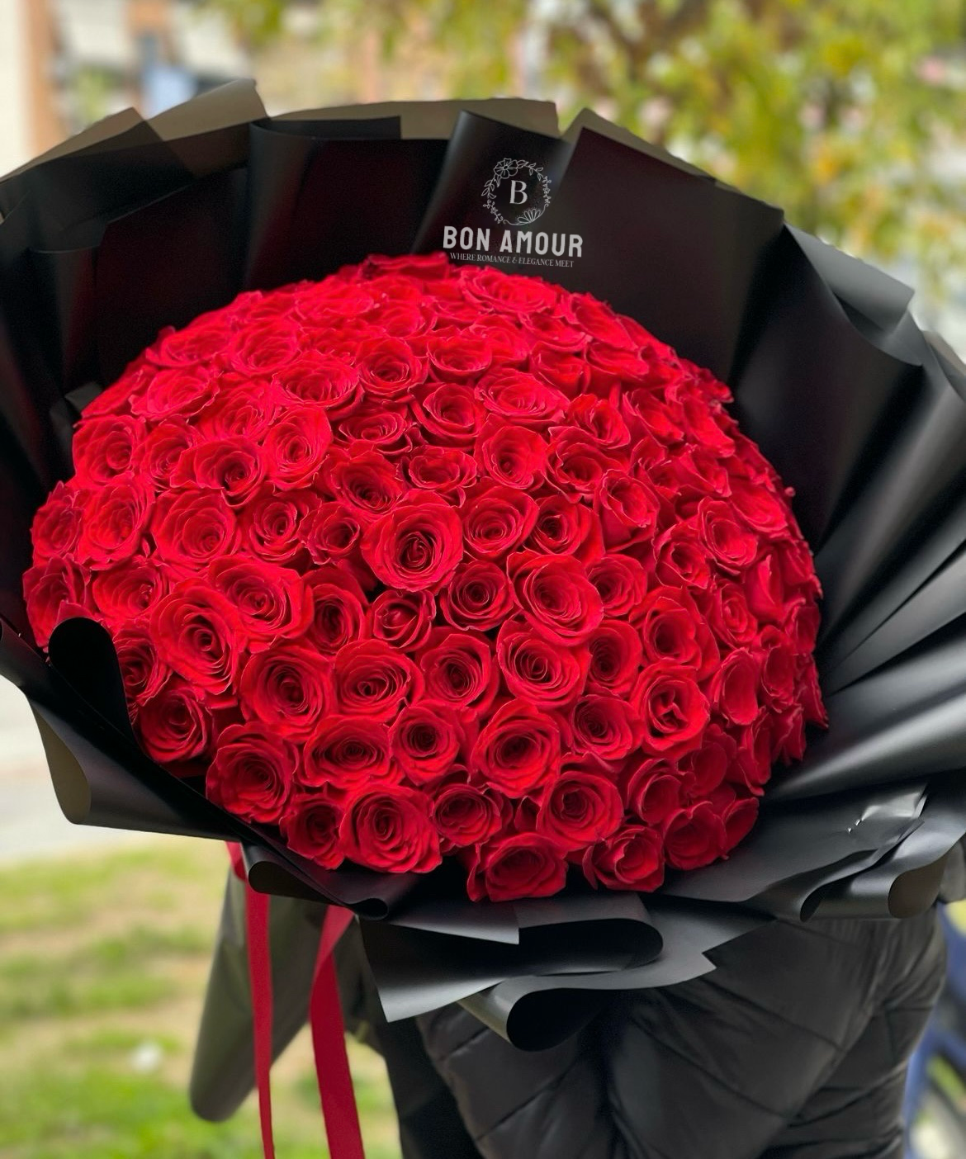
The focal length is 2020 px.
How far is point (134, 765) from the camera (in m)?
1.102
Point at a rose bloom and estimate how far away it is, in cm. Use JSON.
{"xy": [390, 831], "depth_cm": 112.3}
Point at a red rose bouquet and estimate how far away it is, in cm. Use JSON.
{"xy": [442, 579], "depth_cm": 113.4}
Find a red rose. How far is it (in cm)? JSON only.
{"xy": [198, 636], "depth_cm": 113.7}
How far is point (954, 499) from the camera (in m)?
1.290
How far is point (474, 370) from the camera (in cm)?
122.3
